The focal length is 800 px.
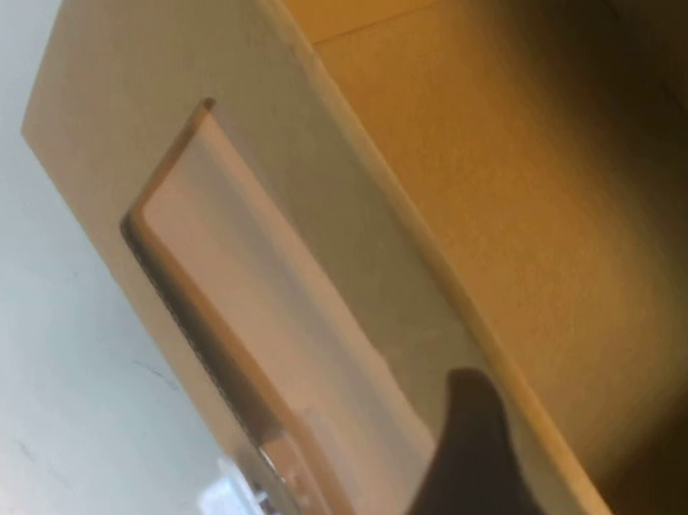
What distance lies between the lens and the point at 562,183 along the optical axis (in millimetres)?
364

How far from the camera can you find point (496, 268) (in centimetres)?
32.6

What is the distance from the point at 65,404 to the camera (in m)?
0.348

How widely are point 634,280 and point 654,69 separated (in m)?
0.133

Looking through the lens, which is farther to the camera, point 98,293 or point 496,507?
point 98,293

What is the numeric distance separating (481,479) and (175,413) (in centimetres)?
31.4

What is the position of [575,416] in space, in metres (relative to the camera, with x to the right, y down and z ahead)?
(0.092, 0.063, 0.317)

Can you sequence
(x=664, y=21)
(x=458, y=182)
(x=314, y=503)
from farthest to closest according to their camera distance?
(x=664, y=21), (x=458, y=182), (x=314, y=503)

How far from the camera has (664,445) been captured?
331 millimetres

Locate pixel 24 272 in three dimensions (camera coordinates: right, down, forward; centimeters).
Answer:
(-14.4, 0.7, 36.6)

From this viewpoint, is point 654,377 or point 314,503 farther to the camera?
point 654,377

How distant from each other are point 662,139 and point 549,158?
0.085m

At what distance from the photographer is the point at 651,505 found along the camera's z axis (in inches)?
12.43

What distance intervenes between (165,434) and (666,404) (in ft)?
0.728

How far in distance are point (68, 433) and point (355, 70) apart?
0.195m

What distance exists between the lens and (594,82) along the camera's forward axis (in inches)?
15.80

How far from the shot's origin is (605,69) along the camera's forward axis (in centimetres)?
40.9

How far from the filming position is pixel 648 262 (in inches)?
14.61

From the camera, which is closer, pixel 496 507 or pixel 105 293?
pixel 496 507

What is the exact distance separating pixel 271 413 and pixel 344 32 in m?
0.176

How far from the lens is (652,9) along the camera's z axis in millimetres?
417

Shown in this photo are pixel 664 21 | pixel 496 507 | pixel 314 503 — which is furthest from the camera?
pixel 664 21

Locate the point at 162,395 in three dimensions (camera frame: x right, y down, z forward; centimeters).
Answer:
(-8.5, 6.5, 37.7)
